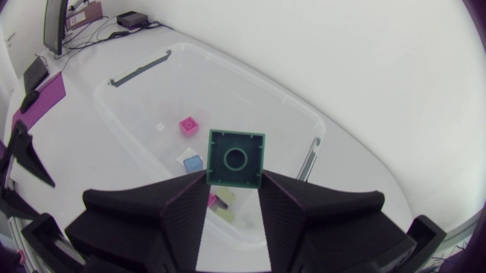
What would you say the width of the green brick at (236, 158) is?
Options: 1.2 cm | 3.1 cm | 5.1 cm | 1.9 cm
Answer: 3.1 cm
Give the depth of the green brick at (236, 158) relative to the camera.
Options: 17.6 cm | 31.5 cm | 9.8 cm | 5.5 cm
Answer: 9.8 cm
